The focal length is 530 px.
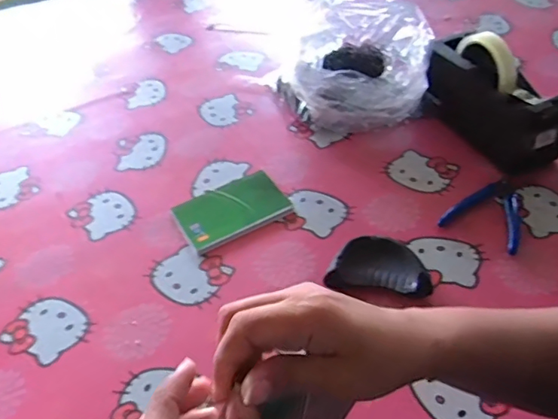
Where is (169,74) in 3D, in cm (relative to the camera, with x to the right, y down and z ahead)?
(-18.3, -22.6, 88.8)

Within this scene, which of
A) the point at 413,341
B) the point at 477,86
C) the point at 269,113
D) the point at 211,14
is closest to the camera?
the point at 413,341

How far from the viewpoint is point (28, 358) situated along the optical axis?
1.736 feet

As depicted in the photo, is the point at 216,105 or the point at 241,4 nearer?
the point at 216,105

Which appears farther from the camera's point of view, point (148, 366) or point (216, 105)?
point (216, 105)

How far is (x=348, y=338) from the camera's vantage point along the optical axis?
0.886 feet

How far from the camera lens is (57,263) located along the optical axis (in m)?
0.614

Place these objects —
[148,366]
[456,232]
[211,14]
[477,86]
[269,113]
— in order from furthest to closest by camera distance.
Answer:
1. [211,14]
2. [269,113]
3. [477,86]
4. [456,232]
5. [148,366]

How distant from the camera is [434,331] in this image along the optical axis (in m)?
0.301

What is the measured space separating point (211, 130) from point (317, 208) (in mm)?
227

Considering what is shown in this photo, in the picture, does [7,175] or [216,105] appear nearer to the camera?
[7,175]

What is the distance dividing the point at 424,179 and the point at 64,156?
0.494 meters

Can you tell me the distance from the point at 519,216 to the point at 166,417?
1.645 feet

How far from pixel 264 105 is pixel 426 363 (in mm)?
580

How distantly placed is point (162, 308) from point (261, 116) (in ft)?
1.144

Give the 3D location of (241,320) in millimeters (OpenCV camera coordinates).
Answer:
(-19, 55, 266)

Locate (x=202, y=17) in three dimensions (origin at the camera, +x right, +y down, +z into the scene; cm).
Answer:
(-15.2, -37.9, 105.4)

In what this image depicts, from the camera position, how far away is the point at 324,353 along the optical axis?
272mm

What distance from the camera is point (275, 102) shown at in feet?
2.637

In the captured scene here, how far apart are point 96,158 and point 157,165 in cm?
9.5

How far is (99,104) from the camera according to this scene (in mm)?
840

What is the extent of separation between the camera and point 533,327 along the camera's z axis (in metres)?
0.344

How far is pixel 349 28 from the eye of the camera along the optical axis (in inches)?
30.26
